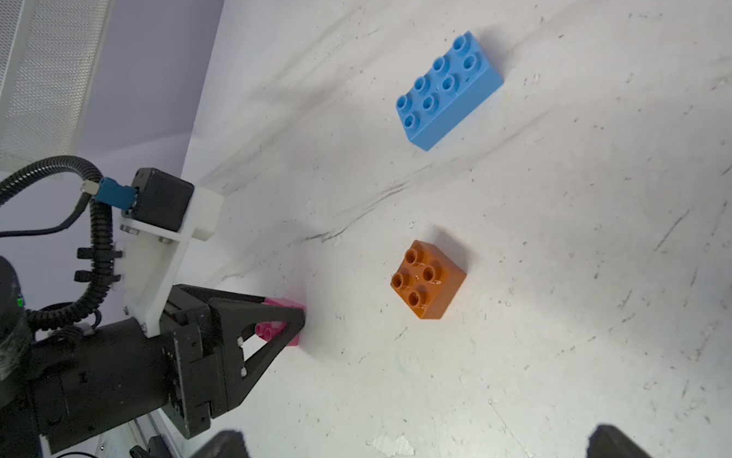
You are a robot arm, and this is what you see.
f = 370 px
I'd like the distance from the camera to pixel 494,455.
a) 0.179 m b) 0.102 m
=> a
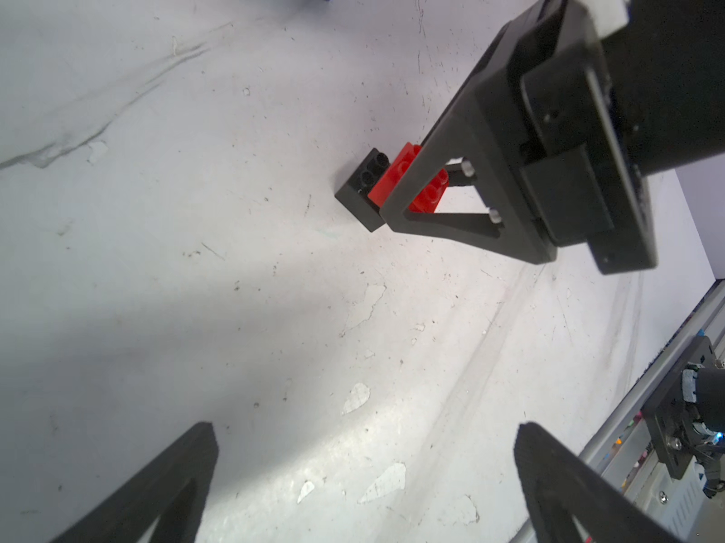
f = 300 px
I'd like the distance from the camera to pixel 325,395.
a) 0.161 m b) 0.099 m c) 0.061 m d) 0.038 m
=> a
